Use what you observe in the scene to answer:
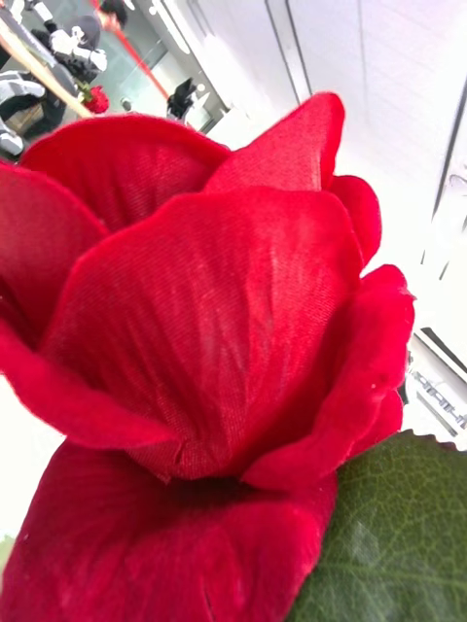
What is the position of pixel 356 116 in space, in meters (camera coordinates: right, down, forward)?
(1.198, -1.872, 3.623)

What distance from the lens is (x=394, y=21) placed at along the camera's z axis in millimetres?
2466

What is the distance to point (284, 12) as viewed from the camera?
328.8 centimetres

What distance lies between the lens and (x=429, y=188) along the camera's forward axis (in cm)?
358.2

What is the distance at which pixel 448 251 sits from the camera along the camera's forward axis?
4.266m

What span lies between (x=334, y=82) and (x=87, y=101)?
10.240 ft

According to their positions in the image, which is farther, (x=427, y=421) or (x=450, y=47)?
(x=427, y=421)

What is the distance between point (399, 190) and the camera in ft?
13.379

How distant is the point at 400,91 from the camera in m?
2.907

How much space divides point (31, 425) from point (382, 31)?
321.5cm

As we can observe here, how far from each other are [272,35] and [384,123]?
1454 mm

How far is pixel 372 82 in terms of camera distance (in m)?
3.074

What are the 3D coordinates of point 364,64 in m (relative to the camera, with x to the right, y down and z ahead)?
(1.052, -1.958, 2.988)

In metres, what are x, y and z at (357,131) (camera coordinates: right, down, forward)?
(1.278, -1.825, 3.840)

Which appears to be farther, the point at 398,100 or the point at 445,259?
the point at 445,259

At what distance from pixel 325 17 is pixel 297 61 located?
30.89 inches

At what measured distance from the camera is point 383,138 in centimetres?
355.6

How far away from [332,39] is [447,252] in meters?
2.562

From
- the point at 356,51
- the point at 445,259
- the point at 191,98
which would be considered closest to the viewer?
the point at 191,98

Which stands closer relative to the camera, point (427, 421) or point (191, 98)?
point (191, 98)

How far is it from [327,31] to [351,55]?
282 millimetres

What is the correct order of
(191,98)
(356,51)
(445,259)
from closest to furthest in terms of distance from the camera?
(191,98), (356,51), (445,259)

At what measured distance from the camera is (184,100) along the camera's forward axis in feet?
6.502
